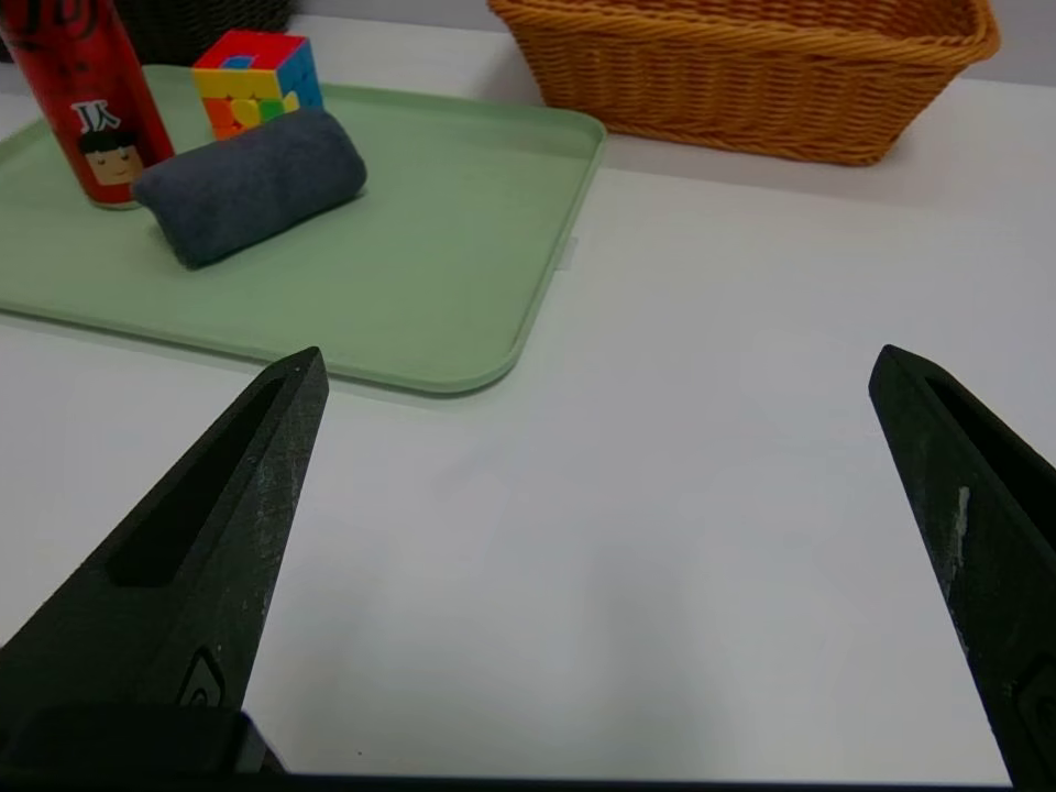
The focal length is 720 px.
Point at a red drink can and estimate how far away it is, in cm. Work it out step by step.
Position in the image: (67, 36)
Edge pixels: (43, 111), (137, 61)
Span in pixels = sqrt((137 - 43)^2 + (111 - 61)^2) = 106 px
True span ≈ 5.5 cm
Distance = focal length * true span / span in pixels = 720 * 5.5 / 106 = 37.4 cm
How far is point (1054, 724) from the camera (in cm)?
7.2
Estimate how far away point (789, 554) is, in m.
0.26
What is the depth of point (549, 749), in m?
0.22
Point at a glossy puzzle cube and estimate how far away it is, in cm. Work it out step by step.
Position in the image: (257, 80)
Edge pixels: (199, 94), (312, 57)
Span in pixels = sqrt((312 - 199)^2 + (94 - 57)^2) = 119 px
True span ≈ 7.4 cm
Distance = focal length * true span / span in pixels = 720 * 7.4 / 119 = 44.8 cm
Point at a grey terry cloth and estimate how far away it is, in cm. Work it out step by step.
Position in the image: (233, 190)
Edge pixels: (159, 224), (349, 139)
Span in pixels = sqrt((349 - 159)^2 + (224 - 139)^2) = 208 px
True span ≈ 11.2 cm
Distance = focal length * true span / span in pixels = 720 * 11.2 / 208 = 38.8 cm
